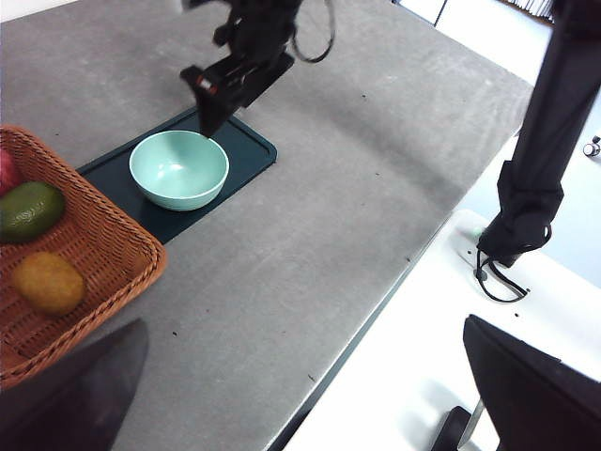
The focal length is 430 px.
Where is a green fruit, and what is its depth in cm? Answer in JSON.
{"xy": [32, 207], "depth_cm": 46.8}
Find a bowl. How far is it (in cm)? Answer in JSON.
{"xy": [178, 166], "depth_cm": 60.5}
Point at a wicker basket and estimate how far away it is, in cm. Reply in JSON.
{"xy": [119, 258], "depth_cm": 49.5}
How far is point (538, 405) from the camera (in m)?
0.088
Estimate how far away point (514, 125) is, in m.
0.847
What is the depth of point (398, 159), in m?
0.721
